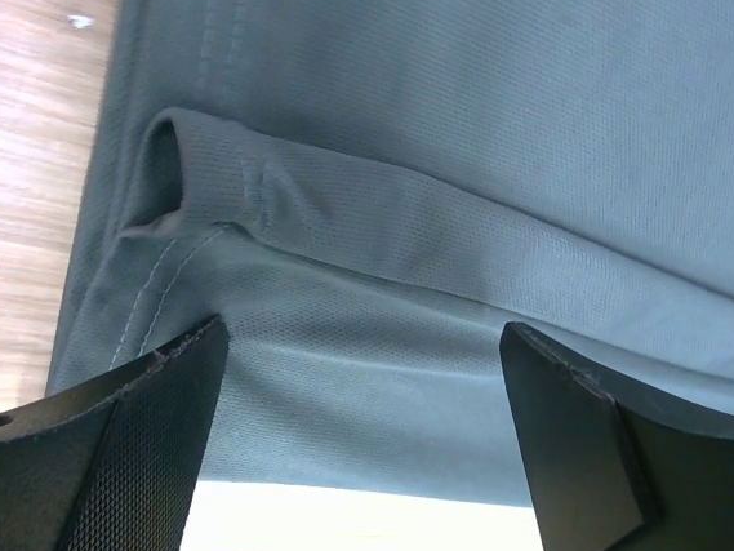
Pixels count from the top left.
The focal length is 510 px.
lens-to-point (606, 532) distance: 9 centimeters
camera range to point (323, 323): 16 centimeters
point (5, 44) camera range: 11 centimeters
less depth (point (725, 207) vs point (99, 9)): Point (99, 9)
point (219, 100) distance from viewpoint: 12 centimeters
